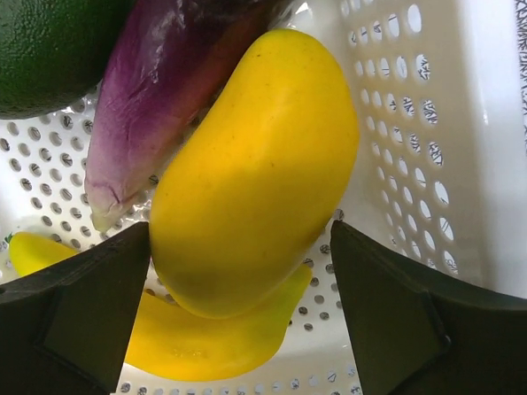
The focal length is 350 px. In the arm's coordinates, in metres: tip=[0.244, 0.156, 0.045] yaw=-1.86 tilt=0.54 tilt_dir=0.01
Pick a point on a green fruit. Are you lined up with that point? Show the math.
Green fruit: pixel (40, 32)
Spot straight below the gripper: (240, 231)
Error right in the picture ≈ -0.061 m
Error up in the picture ≈ 0.078 m
Picture right, in the arm's axes = (cos(yaw), sin(yaw)) = (cos(-1.86), sin(-1.86)) = (-0.285, -0.958)
Picture up, in the arm's axes = (-sin(yaw), cos(yaw)) = (0.958, -0.285)
Move = error right · picture right + error up · picture up = -0.061 · (-0.285, -0.958) + 0.078 · (0.958, -0.285) = (0.092, 0.036) m
New position = tip + move = (0.244, 0.156) + (0.092, 0.036) = (0.336, 0.192) m
Length of the move = √(0.092² + 0.036²) = 0.099 m
Lined up (within 0.02 m)? 0.099 ≥ 0.02, so no
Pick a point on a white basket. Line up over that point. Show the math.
White basket: pixel (419, 40)
Spot straight below the gripper: (240, 231)
Error right in the picture ≈ 0.050 m
Error up in the picture ≈ 0.074 m
Picture right, in the arm's axes = (cos(yaw), sin(yaw)) = (cos(-1.86), sin(-1.86)) = (-0.285, -0.958)
Picture up, in the arm's axes = (-sin(yaw), cos(yaw)) = (0.958, -0.285)
Move = error right · picture right + error up · picture up = 0.050 · (-0.285, -0.958) + 0.074 · (0.958, -0.285) = (0.057, -0.069) m
New position = tip + move = (0.244, 0.156) + (0.057, -0.069) = (0.301, 0.087) m
Length of the move = √(0.057² + (-0.069)²) = 0.089 m
Already lined up (within 0.02 m)? 0.089 ≥ 0.02, so no
